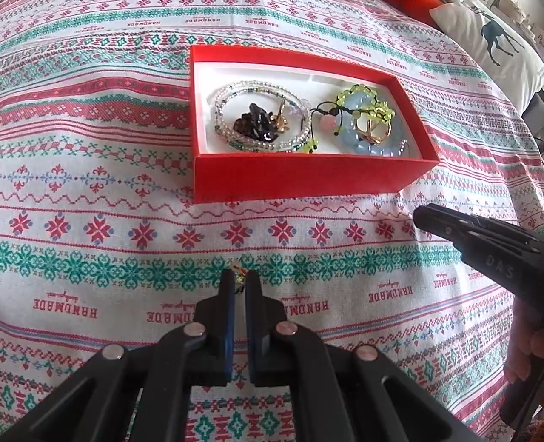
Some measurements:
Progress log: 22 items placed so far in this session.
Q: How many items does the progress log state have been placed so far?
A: 22 items
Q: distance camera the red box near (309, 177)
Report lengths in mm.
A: The distance between the lens and the red box near (309, 177) is 158 mm.
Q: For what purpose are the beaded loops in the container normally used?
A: Wearing as jewellery
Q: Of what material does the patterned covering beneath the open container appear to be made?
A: Woven fabric
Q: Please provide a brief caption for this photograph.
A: Robotic gripper near a box of trinkets
